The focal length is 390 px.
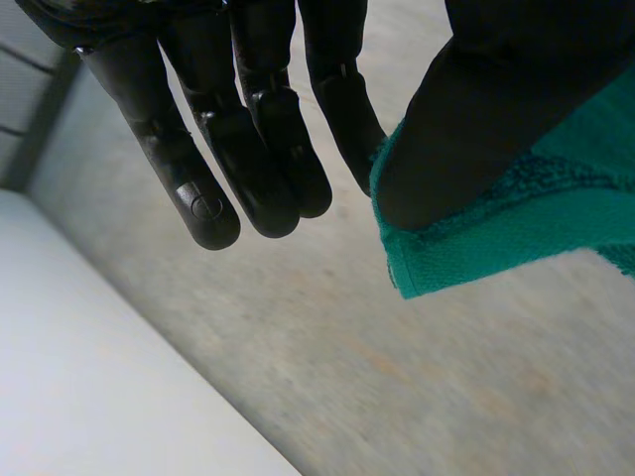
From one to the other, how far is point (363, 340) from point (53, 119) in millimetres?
752

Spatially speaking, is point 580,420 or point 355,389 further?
point 355,389

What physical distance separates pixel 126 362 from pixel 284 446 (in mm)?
250

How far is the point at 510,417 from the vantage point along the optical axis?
1.454 ft

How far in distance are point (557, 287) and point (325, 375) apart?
11.97 inches

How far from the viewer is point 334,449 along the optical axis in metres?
0.518

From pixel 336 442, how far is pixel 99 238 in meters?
0.545

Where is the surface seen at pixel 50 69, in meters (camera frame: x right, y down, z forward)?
(-0.515, -0.330, 0.741)

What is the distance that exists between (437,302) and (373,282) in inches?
3.29

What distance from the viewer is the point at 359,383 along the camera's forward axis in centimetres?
51.0

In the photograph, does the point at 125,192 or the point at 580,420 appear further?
the point at 125,192

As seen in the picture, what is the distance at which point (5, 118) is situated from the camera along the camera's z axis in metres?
0.727

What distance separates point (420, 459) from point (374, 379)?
0.354ft

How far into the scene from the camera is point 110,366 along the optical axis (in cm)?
51.2

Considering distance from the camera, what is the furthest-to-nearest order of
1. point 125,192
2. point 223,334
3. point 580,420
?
point 125,192
point 223,334
point 580,420

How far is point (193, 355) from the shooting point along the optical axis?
0.613 metres

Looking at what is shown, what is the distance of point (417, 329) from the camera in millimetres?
487

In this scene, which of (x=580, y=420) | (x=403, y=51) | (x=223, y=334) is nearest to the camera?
(x=580, y=420)

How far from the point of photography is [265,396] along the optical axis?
0.562 meters

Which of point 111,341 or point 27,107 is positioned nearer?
point 111,341

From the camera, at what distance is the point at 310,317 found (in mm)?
543

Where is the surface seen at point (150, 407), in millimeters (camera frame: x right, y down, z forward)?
(-212, 210, 488)

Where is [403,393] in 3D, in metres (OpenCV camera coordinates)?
(0.107, 0.192, 0.489)
